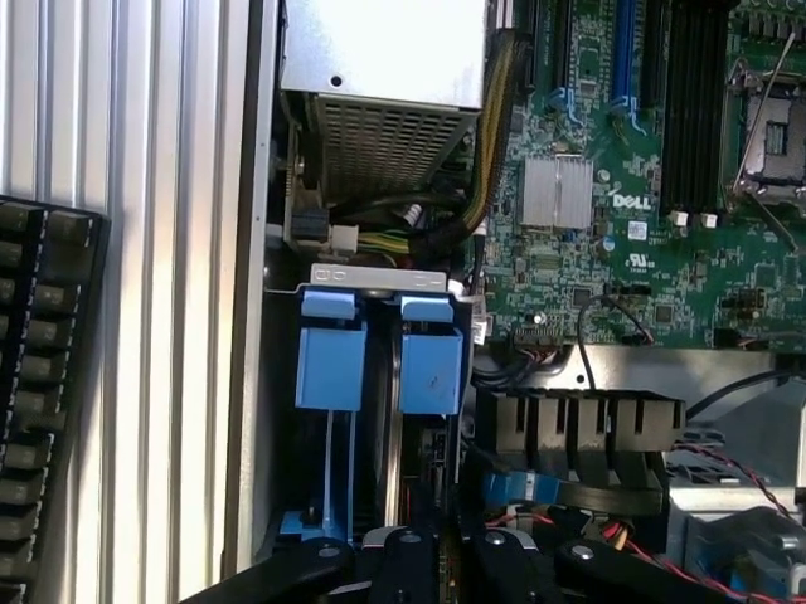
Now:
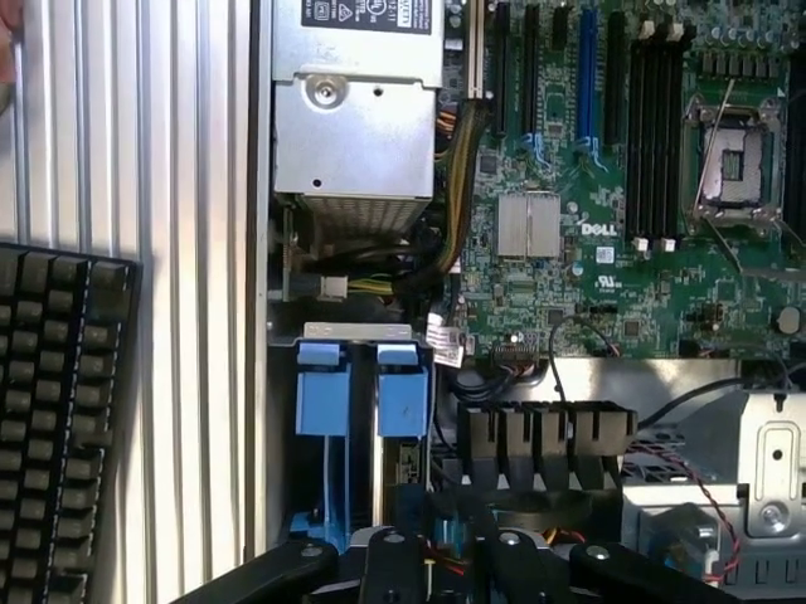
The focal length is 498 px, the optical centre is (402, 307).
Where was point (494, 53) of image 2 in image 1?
out of view
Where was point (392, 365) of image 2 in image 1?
[419, 323]
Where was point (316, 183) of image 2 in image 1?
[335, 81]
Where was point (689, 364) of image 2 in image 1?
[723, 356]
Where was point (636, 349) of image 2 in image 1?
[668, 336]
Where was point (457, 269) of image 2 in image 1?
[483, 231]
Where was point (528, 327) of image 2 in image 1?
[551, 308]
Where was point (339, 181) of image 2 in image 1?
[364, 81]
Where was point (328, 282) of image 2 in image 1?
[335, 232]
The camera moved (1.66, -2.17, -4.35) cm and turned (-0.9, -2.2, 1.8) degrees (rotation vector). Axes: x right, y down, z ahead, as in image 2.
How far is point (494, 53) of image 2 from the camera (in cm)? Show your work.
In image 1: out of view, so can't triangulate
Estimated depth ≈ 33.8 cm
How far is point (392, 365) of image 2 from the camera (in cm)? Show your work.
In image 1: (419, 323)
Lens distortion: small
Without the rotation = (419, 323) rotated by (0.9, 2.2, -1.8) degrees = (439, 314)
Shift in y = 314 - 365 = -51 px
Pixels from centre = 314 - 307 = 7 px
Depth = (focal length · move down - pixels from centre · move ahead) / shift = (498 · (-2.17) - 7 · (-4.35)) / (-51) = (-1080.66 - (-30.45)) / (-51) = -1050.21 / (-51) = 20.6 cm
